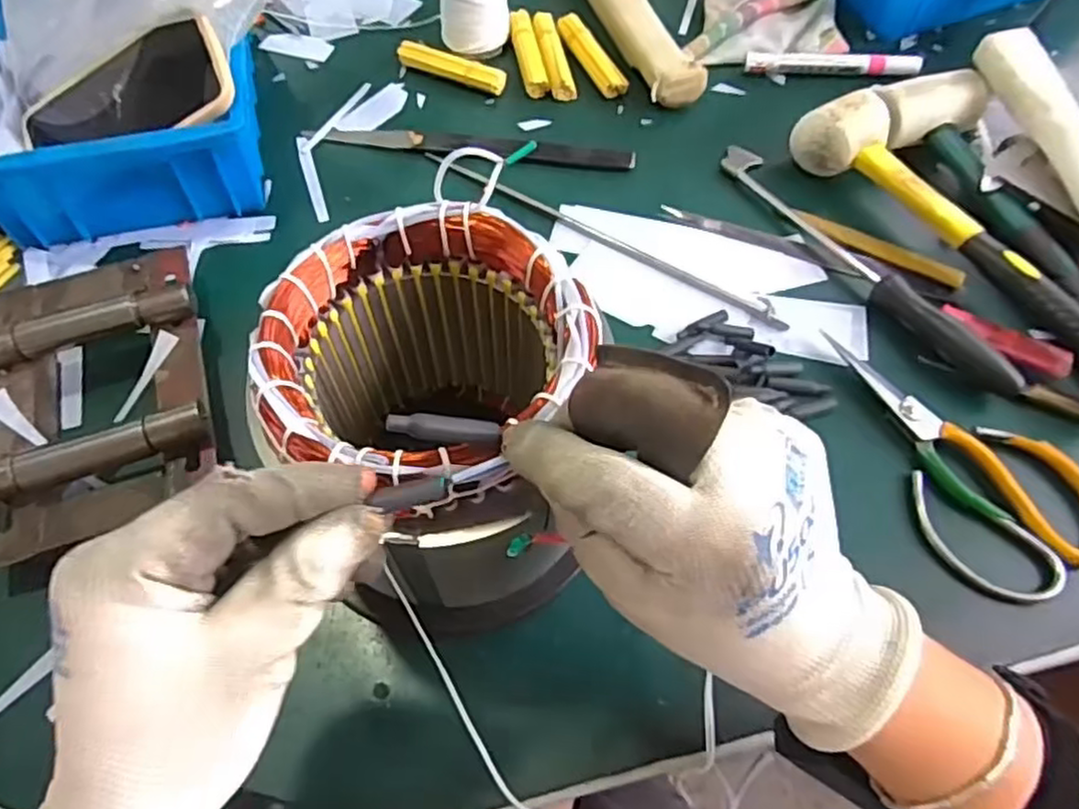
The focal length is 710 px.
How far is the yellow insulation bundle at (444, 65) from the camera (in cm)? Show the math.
Opposite edges: (396, 50), (506, 85)
Physical size across the line of sight ≈ 9.9 cm
Size in pixels = sqrt((506 - 396)^2 + (85 - 50)^2) = 115 px
Distance from the camera = focal length * physical size / size in pixels = 710 * 9.9 / 115 = 61.1 cm
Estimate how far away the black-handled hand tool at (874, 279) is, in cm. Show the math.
Opposite edges: (723, 154), (1016, 393)
Physical size across the line of sight ≈ 26.2 cm
Size in pixels = sqrt((1016 - 723)^2 + (393 - 154)^2) = 378 px
Distance from the camera = focal length * physical size / size in pixels = 710 * 26.2 / 378 = 49.2 cm
